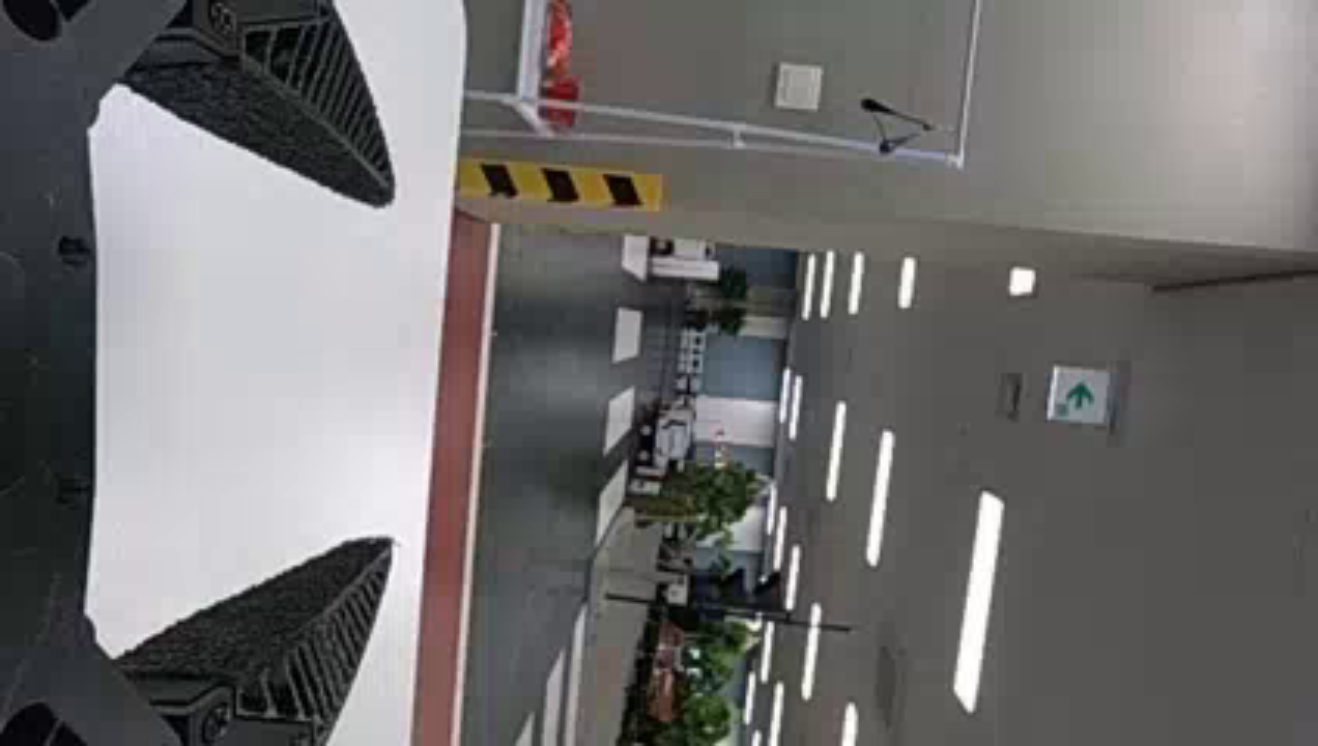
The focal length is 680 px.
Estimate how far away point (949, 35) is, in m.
1.856
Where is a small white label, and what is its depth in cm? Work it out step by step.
Position in the image: (1083, 383)
Endpoints: (1052, 394), (1108, 398)
Span in pixels = sqrt((1108 - 1052)^2 + (398 - 394)^2) = 56 px
Real span ≈ 22.9 cm
Depth = focal length * real span / span in pixels = 680 * 22.9 / 56 = 278.1 cm
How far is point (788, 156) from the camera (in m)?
1.910
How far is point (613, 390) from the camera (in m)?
6.662
